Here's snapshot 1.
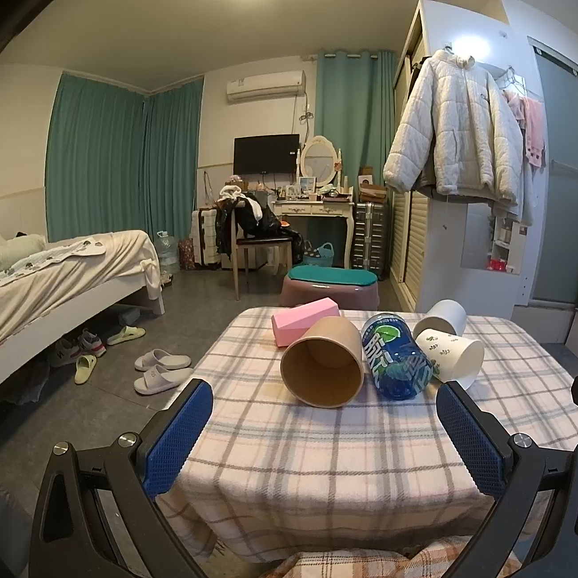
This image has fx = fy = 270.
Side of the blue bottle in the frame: right.
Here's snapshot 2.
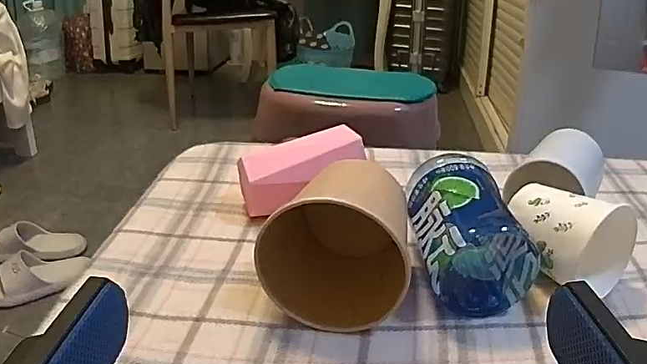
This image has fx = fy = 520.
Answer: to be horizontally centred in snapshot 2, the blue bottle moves left.
